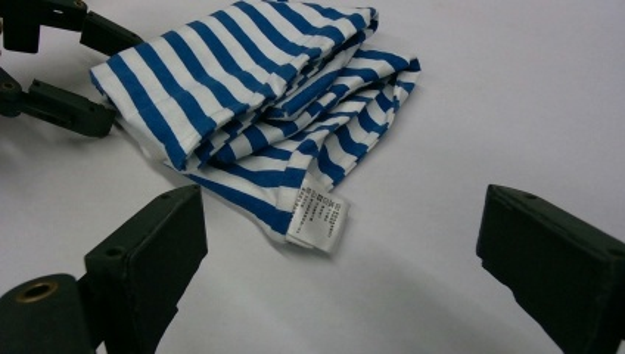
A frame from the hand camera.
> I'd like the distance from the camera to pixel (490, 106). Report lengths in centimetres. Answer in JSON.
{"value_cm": 18.0}
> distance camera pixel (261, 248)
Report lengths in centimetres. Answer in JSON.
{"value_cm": 14.5}
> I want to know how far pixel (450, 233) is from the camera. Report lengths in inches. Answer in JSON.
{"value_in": 5.5}
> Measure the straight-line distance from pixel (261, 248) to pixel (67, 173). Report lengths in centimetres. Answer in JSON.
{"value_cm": 13.1}
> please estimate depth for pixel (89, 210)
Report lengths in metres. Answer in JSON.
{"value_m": 0.168}
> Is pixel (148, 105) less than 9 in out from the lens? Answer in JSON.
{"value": true}
